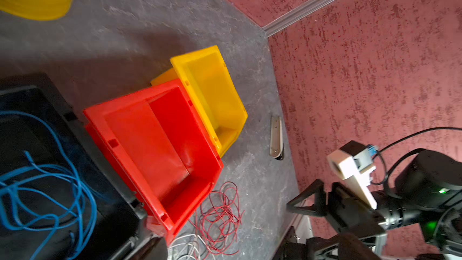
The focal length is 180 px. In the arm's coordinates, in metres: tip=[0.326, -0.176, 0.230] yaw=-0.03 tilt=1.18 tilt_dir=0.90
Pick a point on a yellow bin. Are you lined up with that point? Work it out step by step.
Yellow bin: at (199, 69)
Spot straight below the gripper: (100, 229)
Offset right in the image ≈ 0.089 m
Offset up in the image ≈ 0.268 m
Image right, in the arm's axes = (cos(yaw), sin(yaw)) = (cos(-0.03), sin(-0.03)) = (1.000, -0.030)
Image up, in the arm's axes = (-sin(yaw), cos(yaw)) = (0.030, 1.000)
Move = offset right × image right + offset up × image up = 0.089 × (1.000, -0.030) + 0.268 × (0.030, 1.000) = (0.097, 0.265) m
Target = tip + move = (0.326, -0.176) + (0.097, 0.265) = (0.423, 0.089) m
Distance to move = √(0.097² + 0.265²) = 0.282 m
Lined up (within 0.02 m)? 0.282 ≥ 0.02, so no
